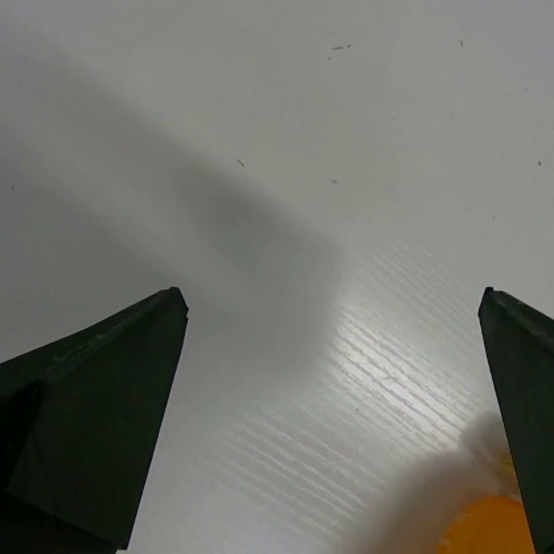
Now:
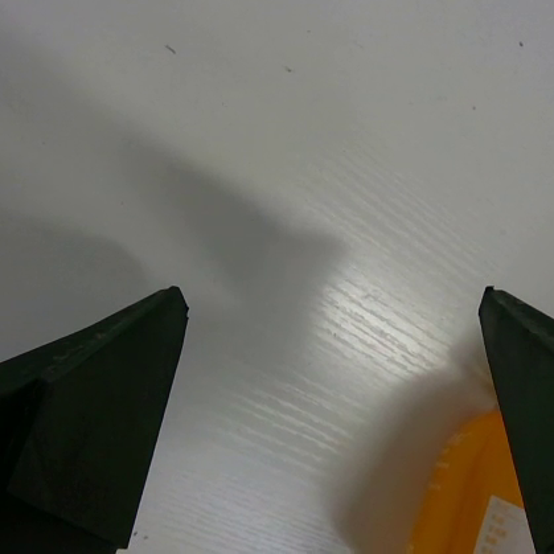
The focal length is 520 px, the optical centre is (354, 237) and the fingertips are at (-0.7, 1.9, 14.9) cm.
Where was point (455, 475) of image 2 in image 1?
[455, 550]
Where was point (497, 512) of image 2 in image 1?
out of view
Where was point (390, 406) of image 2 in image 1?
[403, 481]
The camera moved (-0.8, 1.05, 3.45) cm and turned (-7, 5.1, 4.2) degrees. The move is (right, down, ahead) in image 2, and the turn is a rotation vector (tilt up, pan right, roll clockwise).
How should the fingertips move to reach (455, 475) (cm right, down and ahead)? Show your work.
Same point in image 1: (455, 550)
Lens distortion: small
Without the rotation = (455, 550) rotated by (7, -5.1, -4.2) degrees = (422, 460)
Parallax in x = 422 − 455 = -33 px
Pixels from centre = 422 − 354 = 68 px
Depth = (focal length × move right − pixels from centre × move ahead) / parallax = (520 × (-0.8) − 68 × 3.45) / (-33) = (-416 − 234.6) / (-33) = -650.6 / (-33) = 19.7 cm
Right of the camera = (x − centre x) × depth / focal length = (455 − 354) × 19.7 / 520 = 3.8 cm
Down from the camera = (y − centre y) × depth / focal length = (475 − 237) × 19.7 / 520 = 9.0 cm
Offset = (right, down, depth) − fingertips = (3.8, 9.0, 19.7) − (-0.7, 1.9, 14.9) = (4.5, 7.1, 4.8) cm
Is that point where the fingertips would close? no
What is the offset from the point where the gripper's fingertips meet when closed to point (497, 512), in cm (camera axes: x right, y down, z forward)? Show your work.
Same point in image 1: out of view, so can't triangulate
Depth ≈ 17.9 cm
Right of the camera ≈ 5.0 cm
Down from the camera ≈ 9.6 cm
Offset = (right, down, depth) − fingertips = (5.0, 9.6, 17.9) − (-0.7, 1.9, 14.9) = (5.7, 7.7, 3.0) cm
Is that point where the fingertips would close? no
